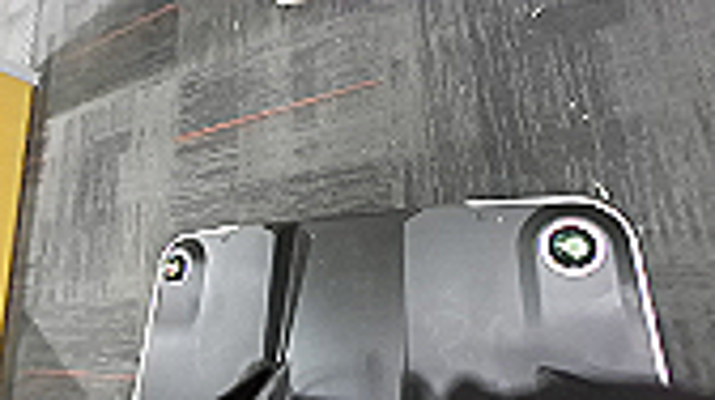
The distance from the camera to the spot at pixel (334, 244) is 530 millimeters.
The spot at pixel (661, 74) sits 597 millimeters from the camera.
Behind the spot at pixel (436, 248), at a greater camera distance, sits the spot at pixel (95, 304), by 651 millimeters.
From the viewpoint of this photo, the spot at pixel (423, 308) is 411 millimeters away.
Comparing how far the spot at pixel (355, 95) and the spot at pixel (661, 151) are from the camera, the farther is the spot at pixel (355, 95).
